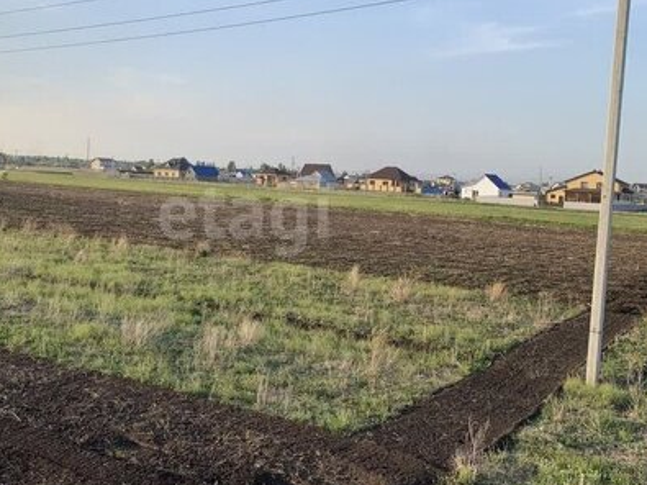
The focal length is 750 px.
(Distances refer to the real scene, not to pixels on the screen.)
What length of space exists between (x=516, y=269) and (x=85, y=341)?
61.8 ft

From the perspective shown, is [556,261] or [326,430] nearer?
[326,430]

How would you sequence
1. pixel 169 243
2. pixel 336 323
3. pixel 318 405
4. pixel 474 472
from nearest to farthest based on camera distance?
pixel 474 472 → pixel 318 405 → pixel 336 323 → pixel 169 243

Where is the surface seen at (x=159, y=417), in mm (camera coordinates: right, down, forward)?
(-1561, 1667, 7013)

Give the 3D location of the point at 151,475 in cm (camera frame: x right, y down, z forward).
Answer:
(-131, 178, 558)

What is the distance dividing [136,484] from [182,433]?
127 cm

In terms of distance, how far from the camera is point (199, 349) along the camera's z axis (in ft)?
32.7

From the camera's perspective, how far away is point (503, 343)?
1221 centimetres

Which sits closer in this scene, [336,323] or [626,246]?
[336,323]

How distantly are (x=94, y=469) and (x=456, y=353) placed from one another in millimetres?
6615

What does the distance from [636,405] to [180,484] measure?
5538 millimetres

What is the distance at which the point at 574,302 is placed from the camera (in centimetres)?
1834

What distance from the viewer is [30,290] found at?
526 inches

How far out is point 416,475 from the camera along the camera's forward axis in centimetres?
611

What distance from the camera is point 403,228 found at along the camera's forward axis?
46056 mm

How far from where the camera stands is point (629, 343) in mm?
13022

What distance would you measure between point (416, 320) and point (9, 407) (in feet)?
28.3

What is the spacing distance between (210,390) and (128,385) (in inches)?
35.2

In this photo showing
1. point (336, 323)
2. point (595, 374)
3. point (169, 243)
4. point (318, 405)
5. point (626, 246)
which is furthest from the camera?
point (626, 246)

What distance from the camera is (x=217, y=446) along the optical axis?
6406 mm

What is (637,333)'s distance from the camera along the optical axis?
14086 millimetres

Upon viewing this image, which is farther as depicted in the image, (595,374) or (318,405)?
(595,374)

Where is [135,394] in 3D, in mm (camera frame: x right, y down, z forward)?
(-1961, 1582, 7645)
